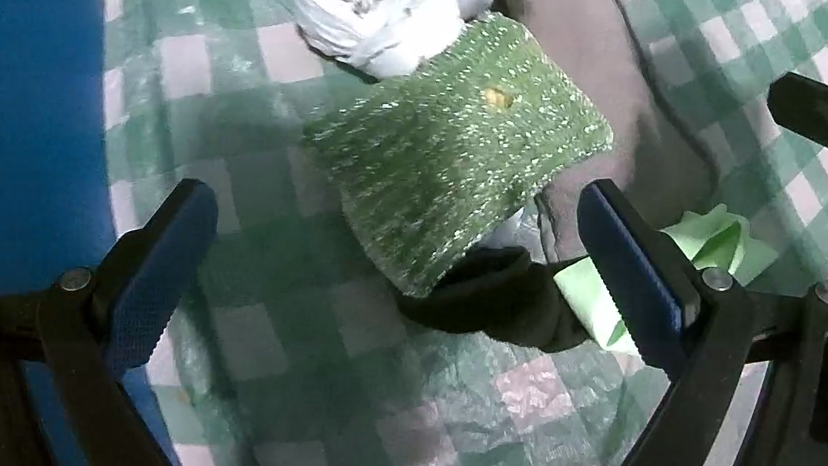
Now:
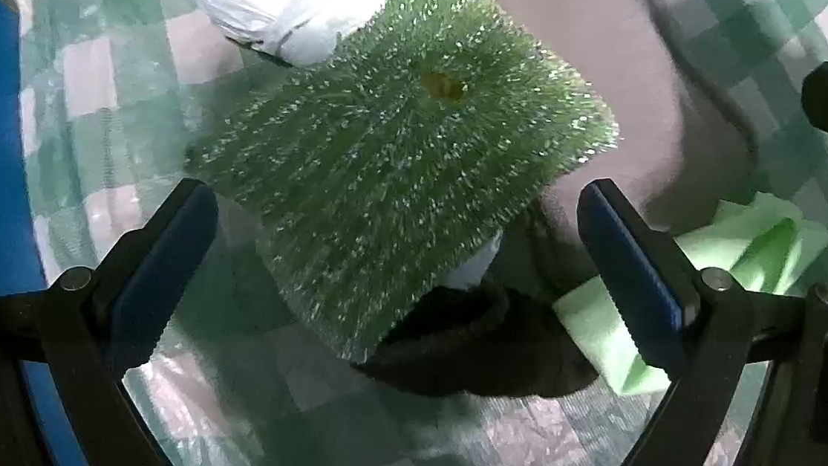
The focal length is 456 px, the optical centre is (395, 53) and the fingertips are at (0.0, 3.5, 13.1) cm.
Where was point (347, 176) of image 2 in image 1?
[430, 154]
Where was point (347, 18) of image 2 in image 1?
[425, 45]
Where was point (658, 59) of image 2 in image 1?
[644, 101]
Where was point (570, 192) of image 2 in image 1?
[572, 188]
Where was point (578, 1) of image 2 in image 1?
[589, 50]
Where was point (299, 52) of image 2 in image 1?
[383, 66]
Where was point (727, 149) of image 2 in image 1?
[693, 172]
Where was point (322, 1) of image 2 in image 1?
[407, 30]
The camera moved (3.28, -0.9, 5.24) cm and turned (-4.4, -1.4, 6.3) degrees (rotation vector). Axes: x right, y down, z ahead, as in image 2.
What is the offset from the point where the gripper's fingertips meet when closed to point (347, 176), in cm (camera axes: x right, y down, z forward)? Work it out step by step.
Same point in image 1: (430, 154)
Lens distortion: small
With the camera's turn undone = (430, 154) rotated by (4.4, 1.4, -6.3) degrees = (450, 113)
Parallax in x = 450 - 347 = 103 px
Pixels from centre = 450 - 395 = 55 px
Depth = (focal length * move right - pixels from centre * move ahead) / parallax = (456 * 3.28 - 55 * 5.24) / 103 = (1495.68 - 288.2) / 103 = 1207.48 / 103 = 11.7 cm
Right of the camera = (x - centre x) * depth / focal length = (347 - 395) * 11.7 / 456 = -1.2 cm
Down from the camera = (y - centre y) * depth / focal length = (176 - 53) * 11.7 / 456 = 3.2 cm
Offset = (right, down, depth) - fingertips = (-1.2, 3.2, 11.7) - (0.0, 3.5, 13.1) = (-1.2, -0.3, -1.4) cm
Would the fingertips close on that exact spot? yes
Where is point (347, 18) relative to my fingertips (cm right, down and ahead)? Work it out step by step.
Same point in image 1: (425, 45)
Lens distortion: small
With the camera's turn undone = (425, 45) rotated by (4.4, 1.4, -6.3) degrees = (433, 6)
Parallax in x = 433 - 347 = 86 px
Pixels from centre = 433 - 395 = 38 px
Depth = (focal length * move right - pixels from centre * move ahead) / parallax = (456 * 3.28 - 38 * 5.24) / 86 = (1495.68 - 199.12) / 86 = 1296.56 / 86 = 15.1 cm
Right of the camera = (x - centre x) * depth / focal length = (347 - 395) * 15.1 / 456 = -1.6 cm
Down from the camera = (y - centre y) * depth / focal length = (18 - 53) * 15.1 / 456 = -1.2 cm
Offset = (right, down, depth) - fingertips = (-1.6, -1.2, 15.1) - (0.0, 3.5, 13.1) = (-1.6, -4.7, 2.0) cm
Would the fingertips close on that exact spot? no
